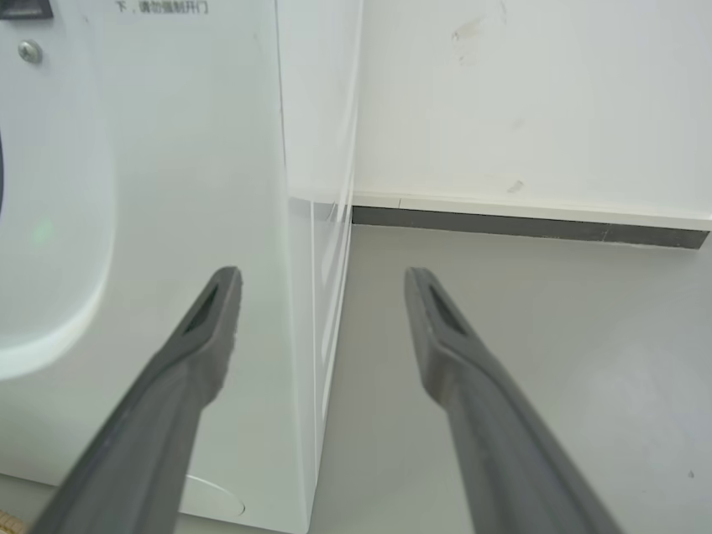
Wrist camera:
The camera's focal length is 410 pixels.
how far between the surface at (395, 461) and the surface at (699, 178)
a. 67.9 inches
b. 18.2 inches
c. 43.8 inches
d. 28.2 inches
d
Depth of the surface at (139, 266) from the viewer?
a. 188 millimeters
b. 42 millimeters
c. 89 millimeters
a
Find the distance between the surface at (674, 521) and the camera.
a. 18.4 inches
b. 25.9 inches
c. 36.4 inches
a
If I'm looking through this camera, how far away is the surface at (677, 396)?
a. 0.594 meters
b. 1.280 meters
a
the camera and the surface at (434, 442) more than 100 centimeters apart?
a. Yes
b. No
b
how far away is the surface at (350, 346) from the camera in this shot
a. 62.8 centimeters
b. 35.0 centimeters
a
